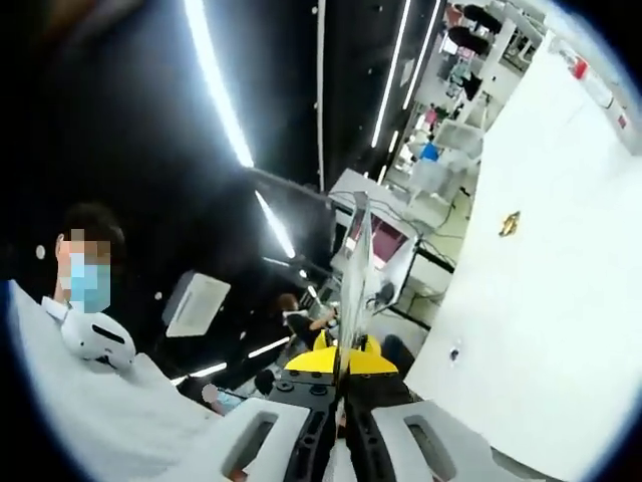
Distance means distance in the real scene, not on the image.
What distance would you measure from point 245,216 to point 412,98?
5.150 meters

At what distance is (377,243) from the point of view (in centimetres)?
83.1

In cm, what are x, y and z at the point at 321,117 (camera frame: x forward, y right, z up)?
(285.6, -20.3, 209.6)

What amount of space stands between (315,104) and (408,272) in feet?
9.972

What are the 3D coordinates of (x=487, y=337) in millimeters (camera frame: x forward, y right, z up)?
(268, 258, -146)

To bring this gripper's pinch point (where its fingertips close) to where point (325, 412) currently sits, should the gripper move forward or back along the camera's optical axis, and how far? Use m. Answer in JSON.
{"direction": "back", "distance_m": 0.072}

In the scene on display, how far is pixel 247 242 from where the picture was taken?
9.939ft

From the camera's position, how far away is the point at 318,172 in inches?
158.28

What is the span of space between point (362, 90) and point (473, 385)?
461.3 centimetres

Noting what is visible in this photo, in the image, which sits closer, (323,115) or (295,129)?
(295,129)

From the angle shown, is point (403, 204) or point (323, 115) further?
point (403, 204)

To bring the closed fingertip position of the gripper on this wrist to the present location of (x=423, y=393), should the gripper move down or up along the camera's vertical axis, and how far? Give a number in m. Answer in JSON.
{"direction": "down", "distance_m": 0.236}

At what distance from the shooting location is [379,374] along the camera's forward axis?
0.078 m

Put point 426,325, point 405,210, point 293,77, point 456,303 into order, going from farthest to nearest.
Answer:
point 405,210 → point 293,77 → point 426,325 → point 456,303

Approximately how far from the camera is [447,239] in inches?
109.18

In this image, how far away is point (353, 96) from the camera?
10.612 feet

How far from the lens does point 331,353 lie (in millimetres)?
94

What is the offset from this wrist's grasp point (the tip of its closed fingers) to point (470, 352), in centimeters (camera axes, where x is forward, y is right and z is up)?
(15.8, 23.0, -12.4)

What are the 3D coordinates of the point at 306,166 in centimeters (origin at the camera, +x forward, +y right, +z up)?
(355.1, -49.9, 152.2)

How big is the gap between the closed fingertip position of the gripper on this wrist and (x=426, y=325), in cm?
170.7

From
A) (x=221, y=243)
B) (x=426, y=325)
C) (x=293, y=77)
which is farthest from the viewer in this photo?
(x=221, y=243)

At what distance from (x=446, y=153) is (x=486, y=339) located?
253.1cm

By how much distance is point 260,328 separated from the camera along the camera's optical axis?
176.70 inches

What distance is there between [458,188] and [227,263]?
3.319 m

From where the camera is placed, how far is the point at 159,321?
1796 mm

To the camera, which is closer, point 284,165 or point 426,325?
point 426,325

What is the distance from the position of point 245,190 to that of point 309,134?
4.675 ft
